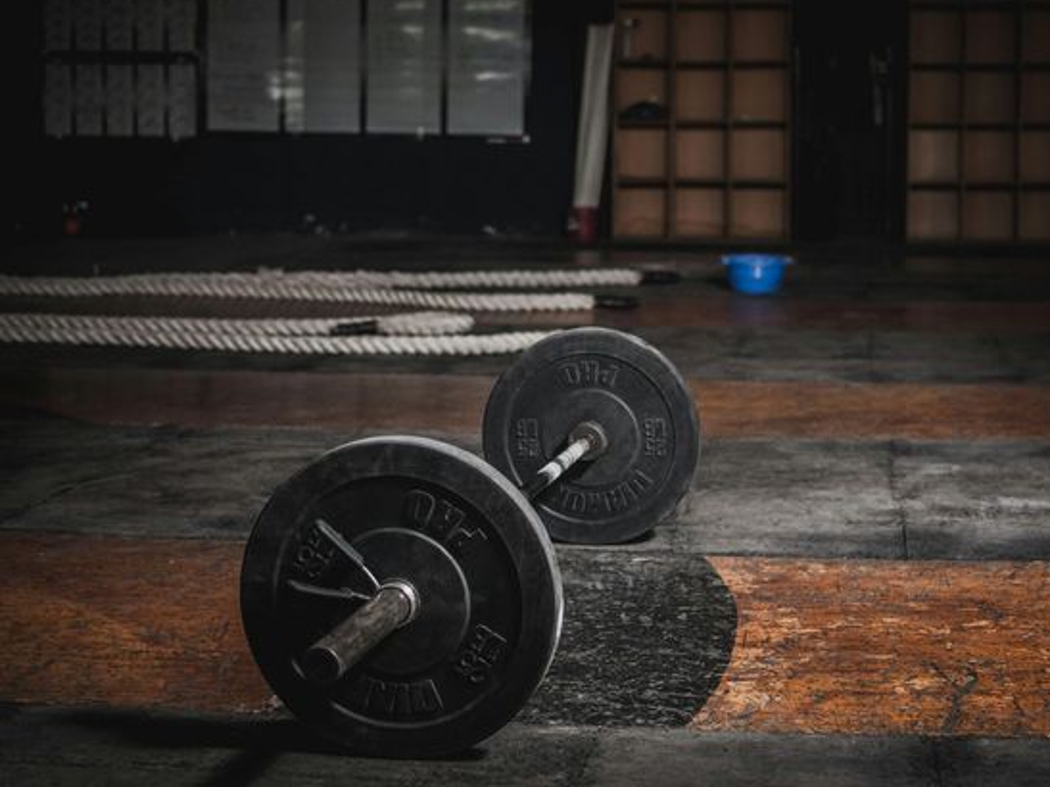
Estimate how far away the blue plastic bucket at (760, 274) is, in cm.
693.0
